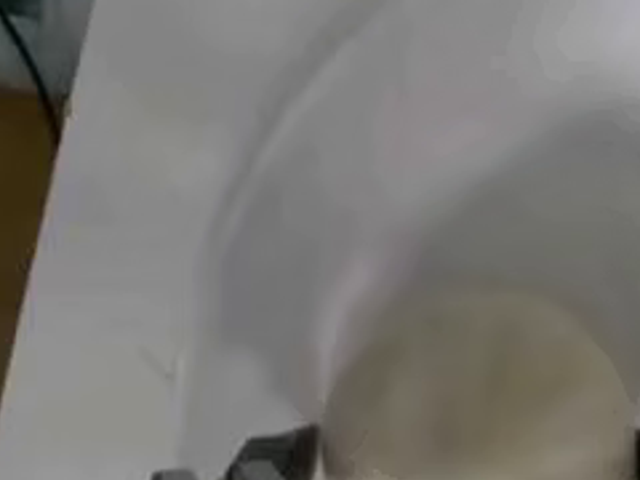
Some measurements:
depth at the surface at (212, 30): 0.264 meters
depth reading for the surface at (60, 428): 0.268 meters
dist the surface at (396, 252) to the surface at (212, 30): 0.087 meters
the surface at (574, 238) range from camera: 0.235 meters
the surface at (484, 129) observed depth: 0.236 meters
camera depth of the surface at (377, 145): 0.236 meters
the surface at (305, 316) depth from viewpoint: 0.241 meters
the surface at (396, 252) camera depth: 0.241 meters
